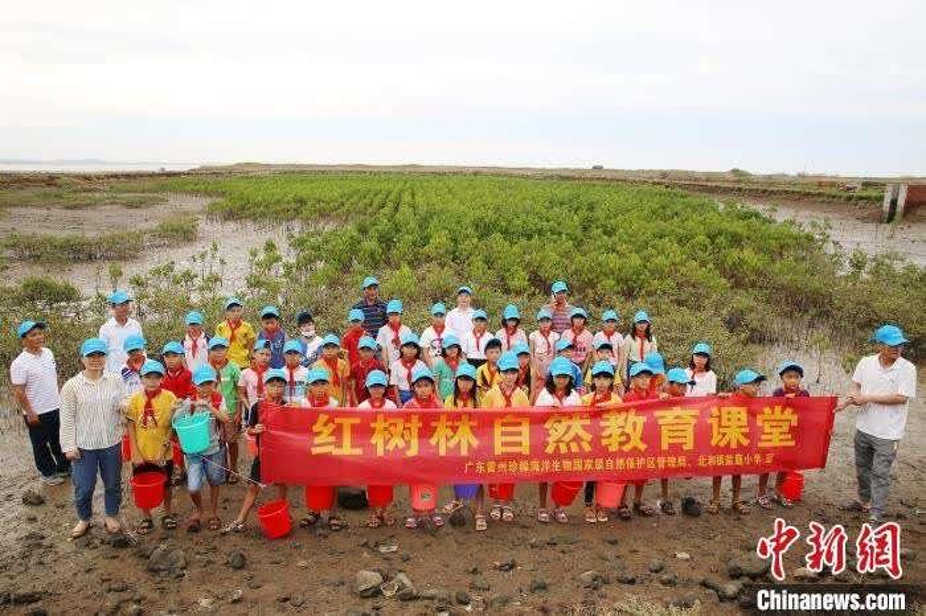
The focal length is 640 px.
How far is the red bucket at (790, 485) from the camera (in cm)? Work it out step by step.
Endpoints: (790, 470), (790, 503)
Physical span ≈ 32.0 cm
Span in pixels = 503 − 470 = 33 px
Depth = focal length × physical span / span in pixels = 640 × 32.0 / 33 = 620.6 cm
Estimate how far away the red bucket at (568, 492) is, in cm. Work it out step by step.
Endpoints: (550, 490), (581, 490)
Physical span ≈ 28.2 cm
Span in pixels = 581 − 550 = 31 px
Depth = focal length × physical span / span in pixels = 640 × 28.2 / 31 = 582.2 cm
